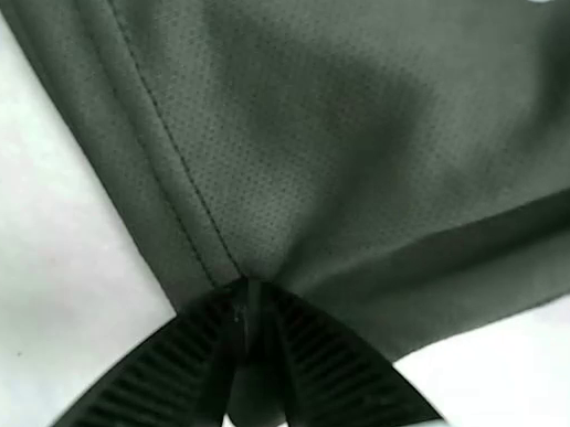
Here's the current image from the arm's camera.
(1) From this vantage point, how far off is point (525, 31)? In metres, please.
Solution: It's about 0.109 metres away.
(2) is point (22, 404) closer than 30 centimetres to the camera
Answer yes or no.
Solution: Yes.
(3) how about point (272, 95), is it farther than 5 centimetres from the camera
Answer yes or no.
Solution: Yes.
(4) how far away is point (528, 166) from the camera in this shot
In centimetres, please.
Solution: I'd estimate 11.3 centimetres.
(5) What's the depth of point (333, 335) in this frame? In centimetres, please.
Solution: That's 10.2 centimetres.
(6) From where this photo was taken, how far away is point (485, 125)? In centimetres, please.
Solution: Point (485, 125) sits about 11.1 centimetres away.
